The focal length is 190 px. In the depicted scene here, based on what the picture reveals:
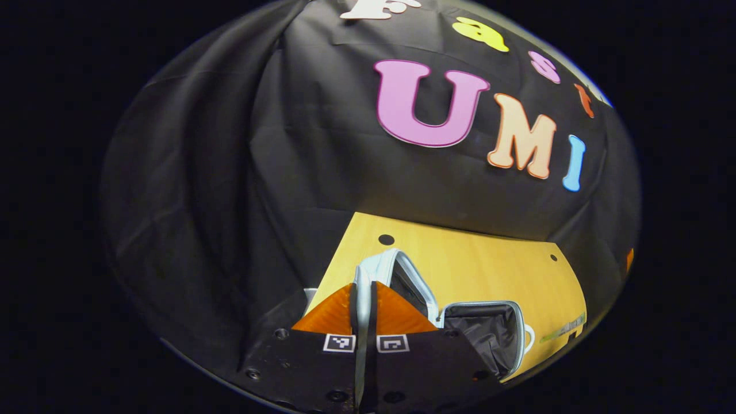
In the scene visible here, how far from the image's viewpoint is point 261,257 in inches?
24.74

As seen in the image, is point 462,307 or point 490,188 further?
point 490,188

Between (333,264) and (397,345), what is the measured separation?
0.428 m

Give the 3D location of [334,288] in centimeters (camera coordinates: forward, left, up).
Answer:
(39.6, 8.0, -20.9)

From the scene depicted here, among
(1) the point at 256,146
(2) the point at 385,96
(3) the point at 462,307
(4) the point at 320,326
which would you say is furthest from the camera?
(1) the point at 256,146

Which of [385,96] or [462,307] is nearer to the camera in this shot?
[462,307]

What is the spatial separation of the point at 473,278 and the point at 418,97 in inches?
23.68

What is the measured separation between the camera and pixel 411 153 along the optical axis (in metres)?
0.509

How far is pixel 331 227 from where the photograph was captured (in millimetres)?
737

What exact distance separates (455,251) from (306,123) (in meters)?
0.668

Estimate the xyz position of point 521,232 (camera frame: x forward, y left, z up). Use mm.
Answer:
(596, -678, -106)

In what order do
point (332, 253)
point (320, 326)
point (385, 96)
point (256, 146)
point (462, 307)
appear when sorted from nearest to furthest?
point (320, 326) < point (462, 307) < point (385, 96) < point (256, 146) < point (332, 253)

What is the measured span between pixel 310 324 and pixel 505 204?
72.1cm

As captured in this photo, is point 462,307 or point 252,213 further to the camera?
point 252,213

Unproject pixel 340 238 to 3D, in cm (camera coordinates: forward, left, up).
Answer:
(76.7, 11.6, -13.6)

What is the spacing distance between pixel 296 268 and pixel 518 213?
3.441 ft

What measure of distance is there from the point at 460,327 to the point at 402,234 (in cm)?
38.4

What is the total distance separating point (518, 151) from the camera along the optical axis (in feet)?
1.369

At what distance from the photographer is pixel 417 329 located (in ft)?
0.253

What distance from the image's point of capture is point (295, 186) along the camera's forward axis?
0.621m

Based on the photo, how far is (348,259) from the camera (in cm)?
48.7

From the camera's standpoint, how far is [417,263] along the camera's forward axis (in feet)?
1.625

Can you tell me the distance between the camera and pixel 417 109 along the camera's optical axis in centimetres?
42.3
